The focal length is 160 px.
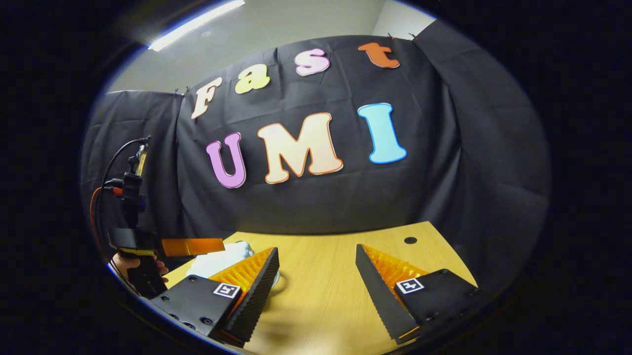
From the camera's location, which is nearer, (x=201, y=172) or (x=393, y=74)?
(x=393, y=74)

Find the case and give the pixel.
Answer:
(217, 259)

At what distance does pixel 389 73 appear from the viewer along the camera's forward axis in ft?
1.976

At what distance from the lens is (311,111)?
2.270 ft

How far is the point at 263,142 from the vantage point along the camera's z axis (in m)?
0.739

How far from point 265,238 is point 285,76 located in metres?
1.070

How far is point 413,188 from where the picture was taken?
0.627 metres

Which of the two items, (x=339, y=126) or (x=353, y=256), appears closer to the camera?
(x=353, y=256)

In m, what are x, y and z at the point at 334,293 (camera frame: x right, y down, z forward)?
(0.053, 0.381, 0.364)

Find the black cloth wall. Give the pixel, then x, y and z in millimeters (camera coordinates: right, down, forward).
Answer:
[444,148], at (634, -193, 572)

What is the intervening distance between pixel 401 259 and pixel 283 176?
0.639 m

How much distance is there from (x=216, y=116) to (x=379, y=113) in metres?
0.952

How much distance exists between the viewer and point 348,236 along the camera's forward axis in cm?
69.8

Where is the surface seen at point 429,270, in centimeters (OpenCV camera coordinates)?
(35.9, 31.7, 32.4)

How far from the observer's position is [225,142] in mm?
745

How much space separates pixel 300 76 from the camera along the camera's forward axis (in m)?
0.701

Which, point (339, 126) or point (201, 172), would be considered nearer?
point (339, 126)

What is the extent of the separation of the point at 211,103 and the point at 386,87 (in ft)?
3.640

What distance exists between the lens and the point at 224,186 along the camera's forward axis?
805 mm
